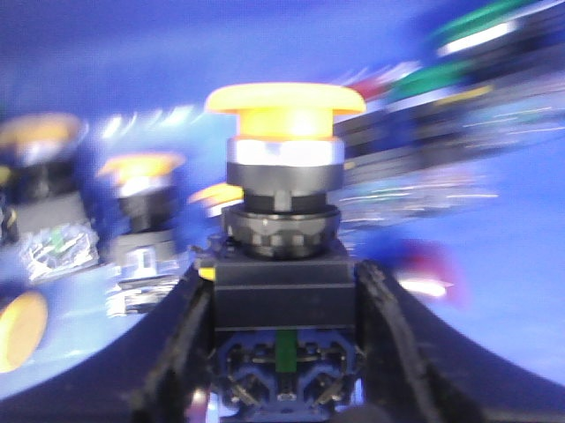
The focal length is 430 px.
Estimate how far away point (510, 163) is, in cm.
26.7
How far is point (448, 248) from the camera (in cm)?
25.8
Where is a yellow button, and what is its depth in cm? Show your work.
Position in the image: (24, 316)
Edges: (23, 293), (23, 363)
Span in the image = 363 - 293 = 70 px
Actual span ≈ 3.8 cm
Depth = focal length · actual span / span in the image = 430 · 3.8 / 70 = 23.3 cm
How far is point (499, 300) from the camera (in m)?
0.26
